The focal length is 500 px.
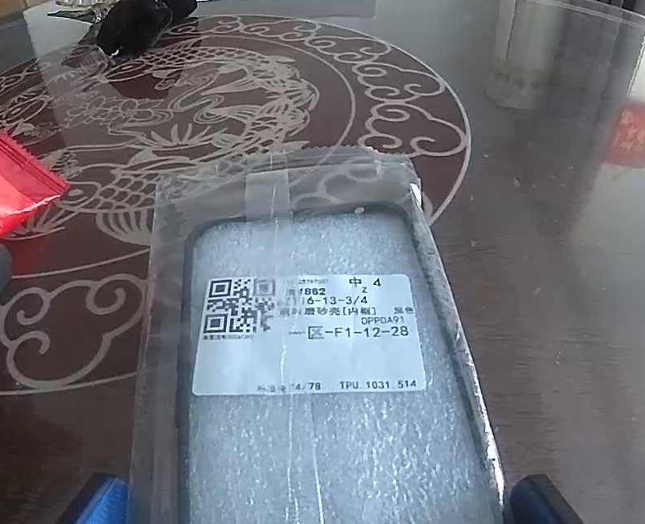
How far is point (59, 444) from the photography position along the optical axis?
0.126 metres

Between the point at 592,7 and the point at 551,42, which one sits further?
the point at 592,7

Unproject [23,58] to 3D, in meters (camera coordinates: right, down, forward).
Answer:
(-0.249, -0.187, 0.360)

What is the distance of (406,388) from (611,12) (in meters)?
0.619

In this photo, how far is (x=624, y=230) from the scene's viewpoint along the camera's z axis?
0.670 ft

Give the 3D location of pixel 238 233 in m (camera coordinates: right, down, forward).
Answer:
(-0.027, -0.009, 0.166)

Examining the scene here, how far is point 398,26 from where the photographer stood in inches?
14.40

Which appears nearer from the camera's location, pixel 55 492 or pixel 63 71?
pixel 55 492

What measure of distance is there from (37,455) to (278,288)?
87 millimetres

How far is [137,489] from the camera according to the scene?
114 millimetres

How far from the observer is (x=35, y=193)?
18.9 centimetres

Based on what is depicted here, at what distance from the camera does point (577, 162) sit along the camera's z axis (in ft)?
0.787

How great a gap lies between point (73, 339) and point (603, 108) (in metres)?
0.329

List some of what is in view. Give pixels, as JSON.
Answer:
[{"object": "clear plastic bag", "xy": [330, 434]}]

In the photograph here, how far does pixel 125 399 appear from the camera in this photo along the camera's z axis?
13.7cm

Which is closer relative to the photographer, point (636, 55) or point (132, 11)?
point (132, 11)

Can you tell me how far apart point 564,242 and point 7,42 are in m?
0.515

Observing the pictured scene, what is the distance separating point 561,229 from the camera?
7.87 inches
